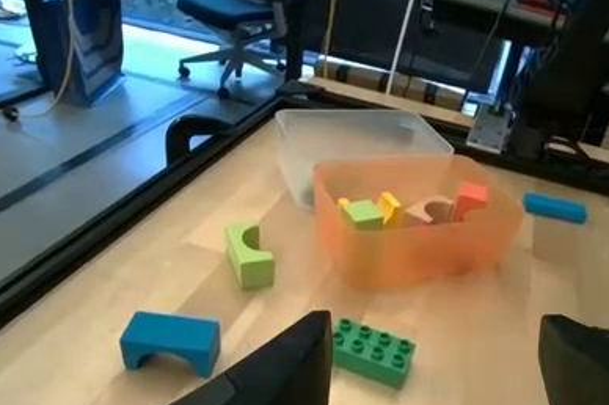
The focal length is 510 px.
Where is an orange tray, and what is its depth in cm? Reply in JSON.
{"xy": [391, 258], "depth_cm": 45.2}
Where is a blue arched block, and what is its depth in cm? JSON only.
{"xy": [181, 336], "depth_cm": 35.4}
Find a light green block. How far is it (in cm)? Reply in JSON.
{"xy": [363, 212], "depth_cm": 47.6}
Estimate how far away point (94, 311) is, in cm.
39.8
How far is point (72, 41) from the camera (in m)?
2.596
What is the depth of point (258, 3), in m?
2.973
